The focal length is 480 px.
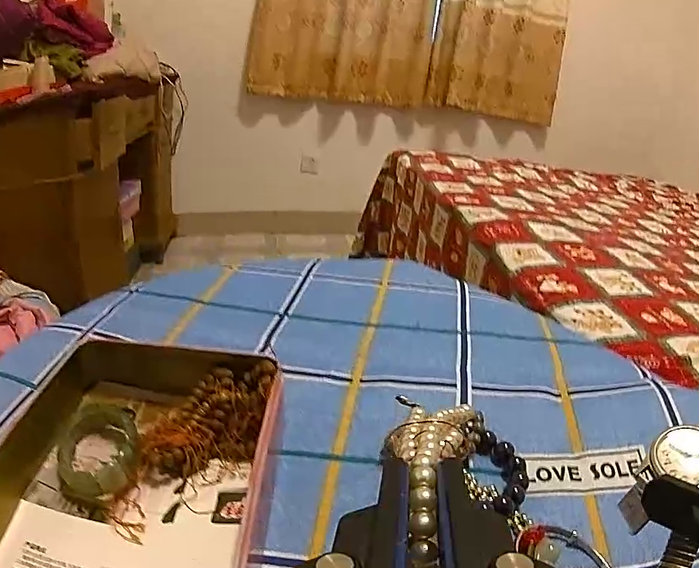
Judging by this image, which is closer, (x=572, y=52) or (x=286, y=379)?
(x=286, y=379)

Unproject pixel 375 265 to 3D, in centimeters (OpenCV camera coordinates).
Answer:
(2.8, -2.0, 51.3)

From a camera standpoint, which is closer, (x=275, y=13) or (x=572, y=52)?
(x=275, y=13)

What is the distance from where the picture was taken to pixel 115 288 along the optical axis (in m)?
1.34

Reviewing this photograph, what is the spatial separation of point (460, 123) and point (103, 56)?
165.0cm

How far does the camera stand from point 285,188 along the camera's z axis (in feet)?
7.50

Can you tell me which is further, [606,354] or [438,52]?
[438,52]

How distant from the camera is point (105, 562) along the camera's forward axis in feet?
0.61

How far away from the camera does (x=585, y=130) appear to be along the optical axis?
224.8 cm

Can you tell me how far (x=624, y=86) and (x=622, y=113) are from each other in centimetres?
15.9

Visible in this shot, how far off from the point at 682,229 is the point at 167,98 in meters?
1.94

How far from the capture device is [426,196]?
1030 mm

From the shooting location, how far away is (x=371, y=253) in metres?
1.59

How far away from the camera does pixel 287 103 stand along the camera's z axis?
2.10 meters

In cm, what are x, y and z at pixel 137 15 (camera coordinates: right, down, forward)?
(-99.7, -124.1, 176.1)

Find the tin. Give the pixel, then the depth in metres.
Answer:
(28, 495), 0.211 metres

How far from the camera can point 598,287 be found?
1.813 ft

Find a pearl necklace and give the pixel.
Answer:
[424, 511]

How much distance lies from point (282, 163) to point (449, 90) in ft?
2.78
